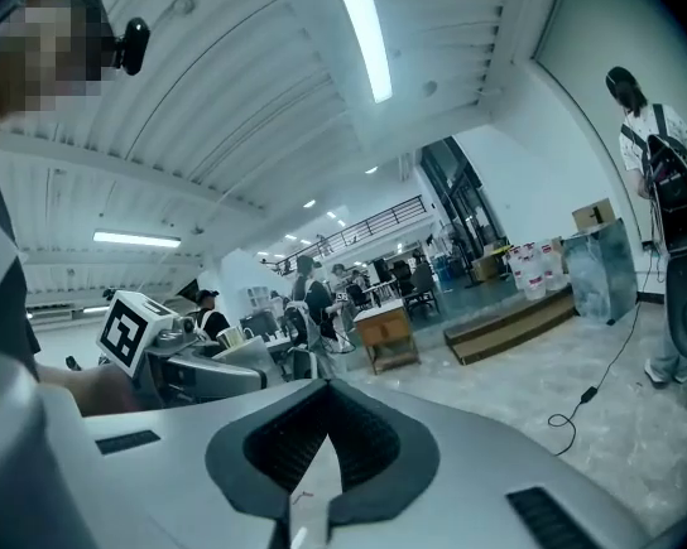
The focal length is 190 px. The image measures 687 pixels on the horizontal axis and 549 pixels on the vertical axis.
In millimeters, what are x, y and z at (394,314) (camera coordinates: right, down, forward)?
(599, 466, 2167)

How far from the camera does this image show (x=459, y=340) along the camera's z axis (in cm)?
196.9

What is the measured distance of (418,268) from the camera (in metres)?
2.792

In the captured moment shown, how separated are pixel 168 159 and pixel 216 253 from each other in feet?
7.554

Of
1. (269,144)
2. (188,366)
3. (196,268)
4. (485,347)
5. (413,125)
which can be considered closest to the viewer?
(188,366)

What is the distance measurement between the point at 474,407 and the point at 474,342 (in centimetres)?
92.3

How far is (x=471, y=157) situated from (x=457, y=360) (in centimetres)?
363.4

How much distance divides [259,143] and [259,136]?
3.47 inches

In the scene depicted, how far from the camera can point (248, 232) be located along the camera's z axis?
314.6 cm

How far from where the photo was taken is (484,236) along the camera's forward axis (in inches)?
175.12

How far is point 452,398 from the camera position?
1267 mm

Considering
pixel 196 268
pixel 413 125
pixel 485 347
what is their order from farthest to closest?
1. pixel 196 268
2. pixel 413 125
3. pixel 485 347

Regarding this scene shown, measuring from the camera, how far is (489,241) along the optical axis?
167.54 inches

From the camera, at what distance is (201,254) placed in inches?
133.55

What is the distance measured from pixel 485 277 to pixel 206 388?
15.019 feet

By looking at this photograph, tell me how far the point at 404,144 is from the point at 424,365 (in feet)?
9.470

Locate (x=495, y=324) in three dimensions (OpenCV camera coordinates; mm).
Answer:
(1746, 548, 1842)

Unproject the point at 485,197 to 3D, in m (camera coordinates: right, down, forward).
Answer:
(3.246, -1.782, 3.729)

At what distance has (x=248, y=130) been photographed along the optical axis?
1529 mm

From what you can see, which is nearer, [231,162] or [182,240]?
[231,162]

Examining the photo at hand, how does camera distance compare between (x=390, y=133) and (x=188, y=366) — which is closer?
(x=188, y=366)

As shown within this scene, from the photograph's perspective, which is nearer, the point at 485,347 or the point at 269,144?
the point at 485,347

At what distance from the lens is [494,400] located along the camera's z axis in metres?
1.013
